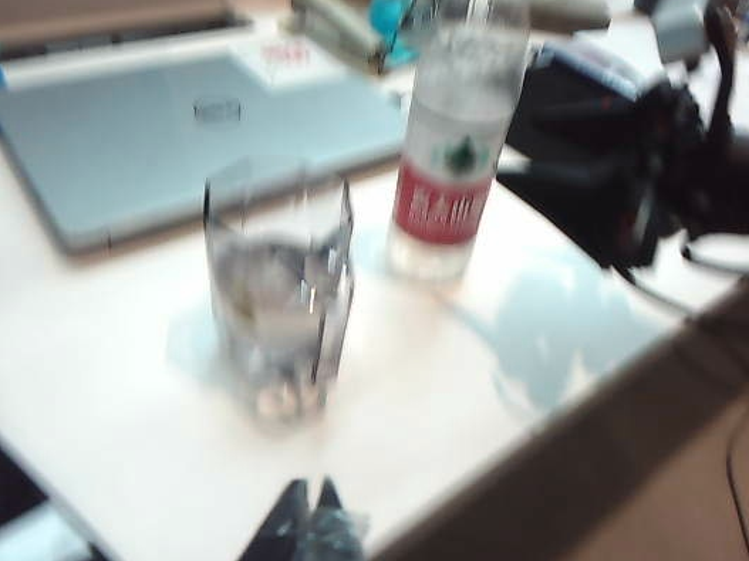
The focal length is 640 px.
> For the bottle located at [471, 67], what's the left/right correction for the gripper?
6.0 cm right
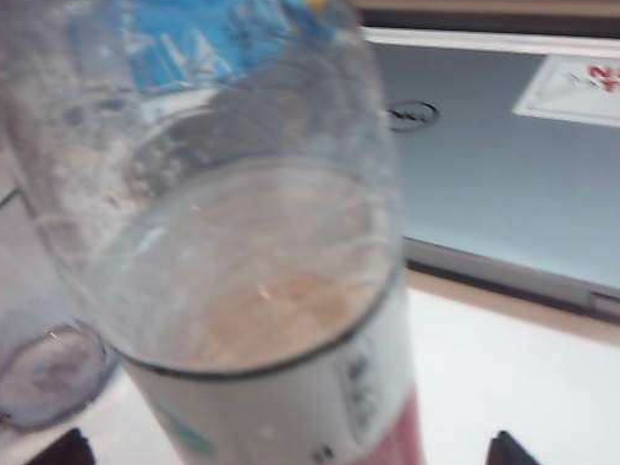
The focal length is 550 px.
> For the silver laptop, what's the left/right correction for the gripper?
10.7 cm right
